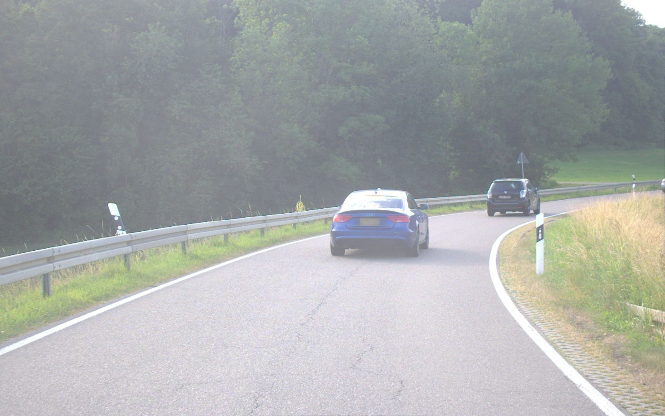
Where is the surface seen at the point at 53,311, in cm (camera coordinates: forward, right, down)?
(1358, -317, 123)

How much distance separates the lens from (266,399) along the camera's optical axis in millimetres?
8467

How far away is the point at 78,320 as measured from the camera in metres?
13.3

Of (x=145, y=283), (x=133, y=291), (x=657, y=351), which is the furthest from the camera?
(x=145, y=283)

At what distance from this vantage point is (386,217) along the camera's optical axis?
23176 millimetres

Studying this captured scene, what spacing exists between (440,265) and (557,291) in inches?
225

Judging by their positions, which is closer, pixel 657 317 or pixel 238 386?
pixel 238 386

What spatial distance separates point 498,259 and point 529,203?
26.1m

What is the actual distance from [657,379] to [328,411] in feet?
9.81

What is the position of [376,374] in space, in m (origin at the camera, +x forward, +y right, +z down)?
(9.63, 0.38, 1.38)

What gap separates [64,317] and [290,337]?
3035 millimetres

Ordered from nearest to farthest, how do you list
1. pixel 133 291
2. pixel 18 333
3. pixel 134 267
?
pixel 18 333, pixel 133 291, pixel 134 267

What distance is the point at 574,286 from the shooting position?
16.7 meters

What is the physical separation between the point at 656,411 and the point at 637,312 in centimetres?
466

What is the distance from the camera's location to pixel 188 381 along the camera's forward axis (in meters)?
9.36

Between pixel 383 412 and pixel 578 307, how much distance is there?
738 centimetres

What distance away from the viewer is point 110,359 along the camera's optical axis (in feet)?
33.8

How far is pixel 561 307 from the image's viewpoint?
14.8m

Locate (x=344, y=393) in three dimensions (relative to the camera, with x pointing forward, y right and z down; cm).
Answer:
(880, 11, 140)

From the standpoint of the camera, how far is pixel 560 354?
11.0 metres

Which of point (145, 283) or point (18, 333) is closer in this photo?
point (18, 333)

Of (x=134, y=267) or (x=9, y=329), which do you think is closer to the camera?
(x=9, y=329)

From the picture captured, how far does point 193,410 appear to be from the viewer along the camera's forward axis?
8.01 meters
